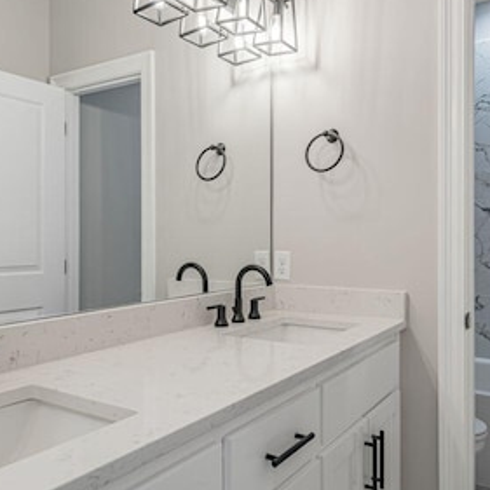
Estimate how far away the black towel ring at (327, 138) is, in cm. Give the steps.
Opposite edges: (324, 129), (324, 173)
Actual span ~ 16.5 cm
Span in pixels = 173 - 129 = 44 px
Focal length ~ 560 px
Distance = focal length * actual span / span in pixels = 560 * 16.5 / 44 = 210.0 cm
